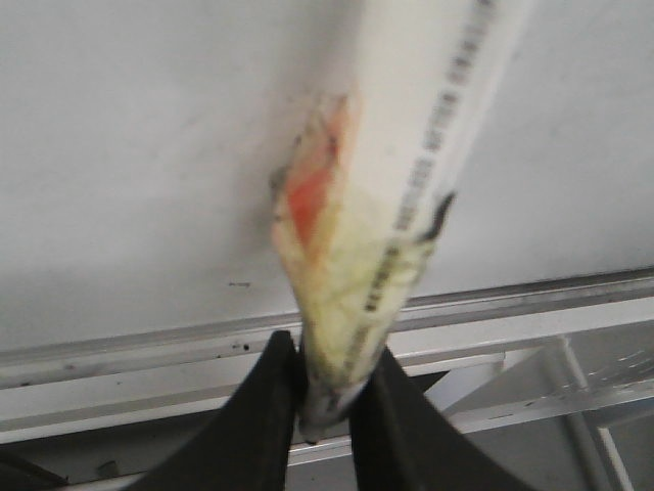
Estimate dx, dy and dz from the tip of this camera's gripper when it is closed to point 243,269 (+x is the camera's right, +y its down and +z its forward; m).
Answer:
(-0.019, -0.023, 0.002)

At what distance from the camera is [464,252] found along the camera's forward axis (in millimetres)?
133

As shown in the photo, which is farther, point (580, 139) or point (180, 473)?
point (580, 139)

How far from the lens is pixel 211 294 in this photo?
0.418 ft

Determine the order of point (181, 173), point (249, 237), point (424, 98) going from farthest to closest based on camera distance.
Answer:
point (249, 237)
point (181, 173)
point (424, 98)

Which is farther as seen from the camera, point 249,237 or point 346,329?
point 249,237

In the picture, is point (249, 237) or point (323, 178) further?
point (249, 237)

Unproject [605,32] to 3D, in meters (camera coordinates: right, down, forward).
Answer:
(0.038, -0.026, 0.070)

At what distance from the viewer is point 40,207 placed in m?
0.083

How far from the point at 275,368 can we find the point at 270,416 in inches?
0.60

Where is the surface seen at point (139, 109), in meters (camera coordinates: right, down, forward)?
(-0.025, -0.015, 0.068)

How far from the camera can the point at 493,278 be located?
0.157 metres

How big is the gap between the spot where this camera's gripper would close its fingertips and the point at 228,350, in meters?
0.050

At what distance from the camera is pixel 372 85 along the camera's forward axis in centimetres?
6.3

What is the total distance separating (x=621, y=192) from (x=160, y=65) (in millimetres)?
105

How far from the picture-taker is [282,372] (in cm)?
9.1

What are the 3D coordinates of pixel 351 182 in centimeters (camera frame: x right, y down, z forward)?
(0.3, -0.6, 6.8)

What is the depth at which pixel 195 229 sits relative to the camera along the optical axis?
0.098 metres

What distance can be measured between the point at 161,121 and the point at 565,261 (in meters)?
0.129

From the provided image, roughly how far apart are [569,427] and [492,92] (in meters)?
1.085

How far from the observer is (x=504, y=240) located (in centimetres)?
13.1

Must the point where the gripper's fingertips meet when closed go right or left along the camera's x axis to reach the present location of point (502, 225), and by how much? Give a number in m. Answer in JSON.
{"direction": "right", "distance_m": 0.043}

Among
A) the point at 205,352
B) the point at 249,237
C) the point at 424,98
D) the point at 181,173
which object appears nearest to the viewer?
the point at 424,98

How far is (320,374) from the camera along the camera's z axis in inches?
3.38

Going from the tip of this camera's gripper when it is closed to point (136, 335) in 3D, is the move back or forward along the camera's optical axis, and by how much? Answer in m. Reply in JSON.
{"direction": "forward", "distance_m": 0.027}
